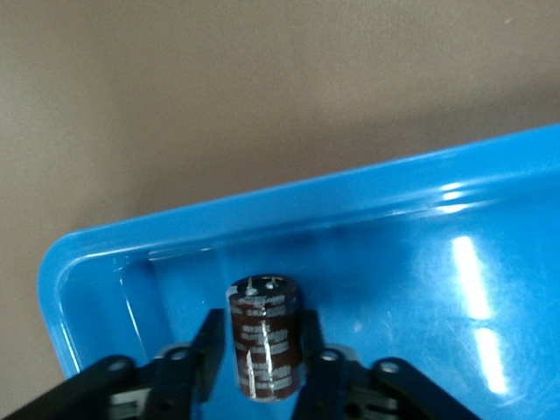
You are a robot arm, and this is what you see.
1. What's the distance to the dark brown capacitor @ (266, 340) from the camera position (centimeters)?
13.5 cm.
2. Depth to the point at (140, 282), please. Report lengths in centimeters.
17.6 cm.
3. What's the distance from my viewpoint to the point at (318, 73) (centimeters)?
13.8 cm.
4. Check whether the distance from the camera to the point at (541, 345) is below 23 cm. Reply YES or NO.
YES.
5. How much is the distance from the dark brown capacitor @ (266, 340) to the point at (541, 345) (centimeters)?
11.1 cm.
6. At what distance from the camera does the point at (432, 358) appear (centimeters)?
14.7 cm.
